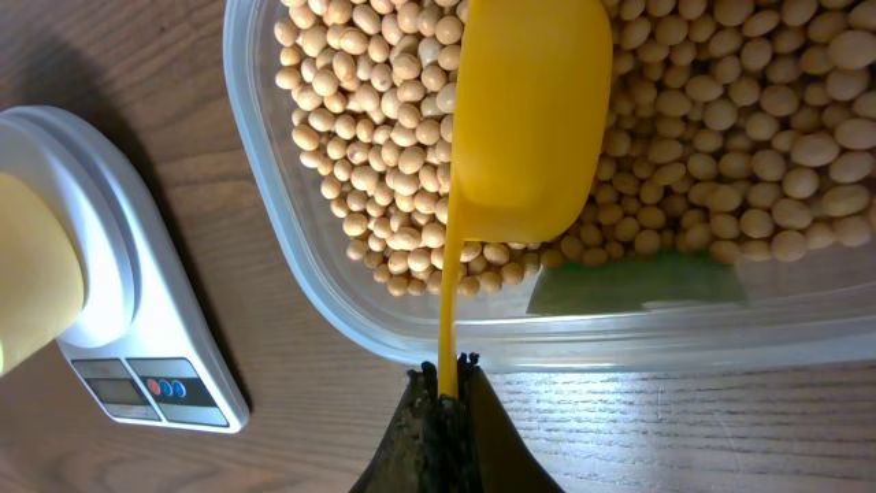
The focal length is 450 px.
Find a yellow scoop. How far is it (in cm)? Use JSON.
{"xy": [534, 84], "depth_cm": 7.9}
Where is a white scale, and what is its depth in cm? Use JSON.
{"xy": [138, 347], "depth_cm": 27.6}
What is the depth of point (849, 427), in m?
0.149
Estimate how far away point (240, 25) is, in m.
0.108
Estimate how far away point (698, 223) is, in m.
0.108
